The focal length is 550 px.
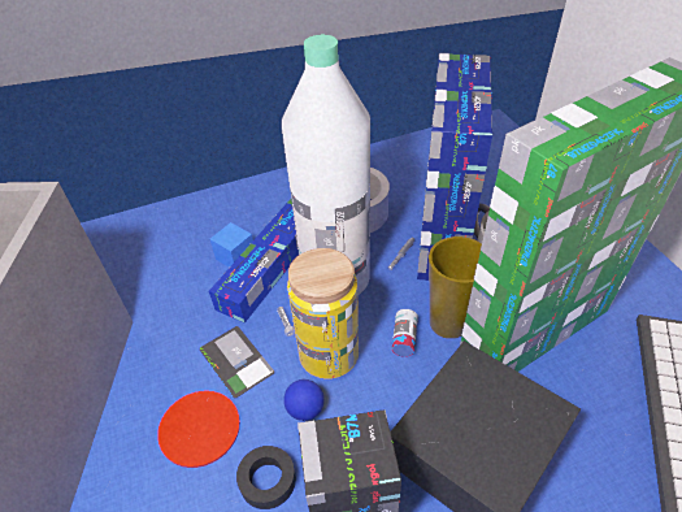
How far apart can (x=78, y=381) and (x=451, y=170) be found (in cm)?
43.6

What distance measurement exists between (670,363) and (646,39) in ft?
1.505

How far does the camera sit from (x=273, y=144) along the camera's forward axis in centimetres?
242.1

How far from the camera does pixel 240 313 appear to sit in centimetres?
65.5

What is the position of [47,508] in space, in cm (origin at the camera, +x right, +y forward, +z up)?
(-26.4, 48.2, -22.7)

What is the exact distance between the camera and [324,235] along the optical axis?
0.604 metres

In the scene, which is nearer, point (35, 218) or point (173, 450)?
point (35, 218)

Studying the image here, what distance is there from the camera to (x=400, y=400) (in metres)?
0.588

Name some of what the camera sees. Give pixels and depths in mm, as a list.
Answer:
- card (237, 361): 629 mm
- cup (448, 291): 572 mm
- jar (325, 311): 516 mm
- coaster (199, 429): 569 mm

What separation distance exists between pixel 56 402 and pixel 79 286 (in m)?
0.116

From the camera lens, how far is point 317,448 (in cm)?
42.3

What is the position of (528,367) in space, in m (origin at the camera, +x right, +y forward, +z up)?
(0.210, 0.612, -0.125)

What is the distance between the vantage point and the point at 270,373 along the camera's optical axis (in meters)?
0.617

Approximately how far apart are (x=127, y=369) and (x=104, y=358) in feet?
0.125

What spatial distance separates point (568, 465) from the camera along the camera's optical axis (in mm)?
532

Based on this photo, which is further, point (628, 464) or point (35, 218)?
point (628, 464)

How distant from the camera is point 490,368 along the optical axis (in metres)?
0.542

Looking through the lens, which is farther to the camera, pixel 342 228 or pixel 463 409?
pixel 342 228
